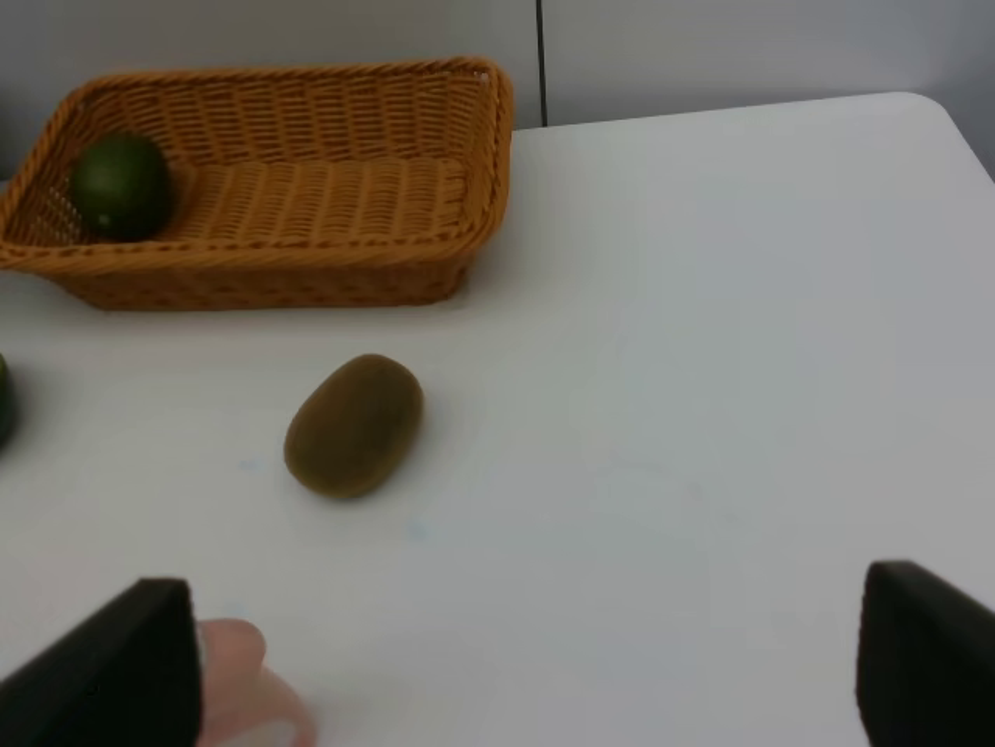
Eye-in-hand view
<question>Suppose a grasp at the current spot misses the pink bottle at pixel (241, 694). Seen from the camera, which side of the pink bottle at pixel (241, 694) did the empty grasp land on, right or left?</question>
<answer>Right</answer>
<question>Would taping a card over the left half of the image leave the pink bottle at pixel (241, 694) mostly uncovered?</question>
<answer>No</answer>
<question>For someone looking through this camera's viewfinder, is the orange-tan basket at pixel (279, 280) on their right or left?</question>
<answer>Left</answer>
